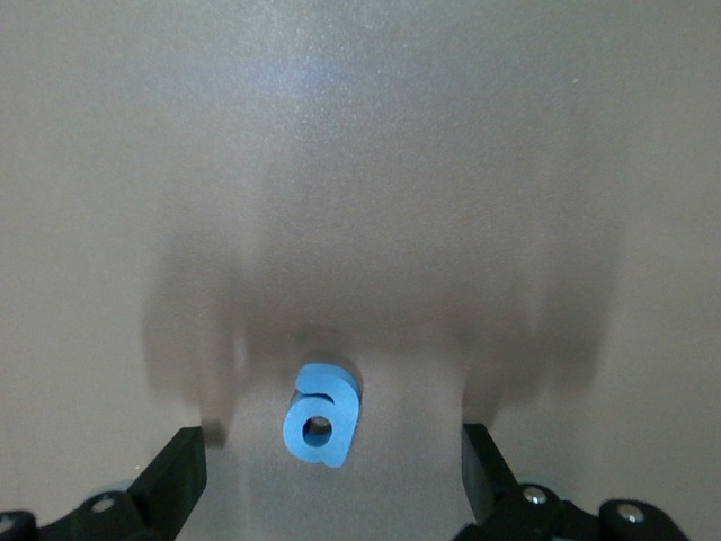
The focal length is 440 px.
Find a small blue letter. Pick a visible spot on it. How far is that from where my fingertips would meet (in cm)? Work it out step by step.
Where the fingertips would meet: pixel (334, 431), depth ≈ 16.4 cm
Small blue letter: pixel (321, 419), depth ≈ 15.1 cm
Ahead = object depth − fingertip depth = 15.1 − 16.4 = -1.3 cm
Right of the fingertips ≈ -0.4 cm
Down from the fingertips ≈ -0.9 cm
Total distance = √(ahead² + right² + down²) = √((-1.3)² + (-0.4)² + (-0.9)²) = 1.6 cm
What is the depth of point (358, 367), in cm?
14.9
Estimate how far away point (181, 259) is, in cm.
14.4
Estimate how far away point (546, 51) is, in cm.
13.2
